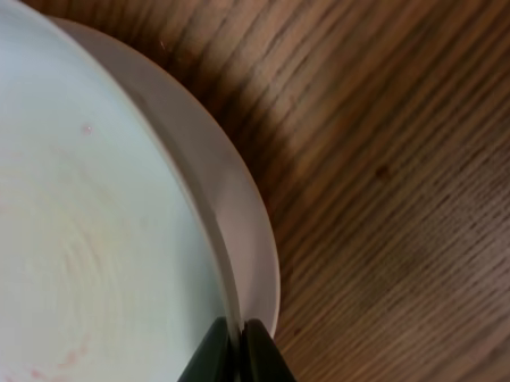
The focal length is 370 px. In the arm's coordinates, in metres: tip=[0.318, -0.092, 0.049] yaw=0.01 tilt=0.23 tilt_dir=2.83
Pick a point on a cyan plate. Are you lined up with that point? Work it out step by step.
Cyan plate: at (47, 227)
Spot straight below the gripper: (262, 257)
Offset right in the picture ≈ -0.080 m
Offset up in the picture ≈ 0.009 m
Picture right, in the arm's axes = (cos(yaw), sin(yaw)) = (cos(0.01), sin(0.01)) = (1.000, 0.010)
Picture up, in the arm's axes = (-sin(yaw), cos(yaw)) = (-0.010, 1.000)
Move = offset right × picture right + offset up × picture up = -0.080 × (1.000, 0.010) + 0.009 × (-0.010, 1.000) = (-0.080, 0.008) m
New position = tip + move = (0.318, -0.092) + (-0.080, 0.008) = (0.238, -0.084) m
Length of the move = √((-0.080)² + 0.008²) = 0.080 m
Lined up (within 0.02 m)? 0.080 ≥ 0.02, so no
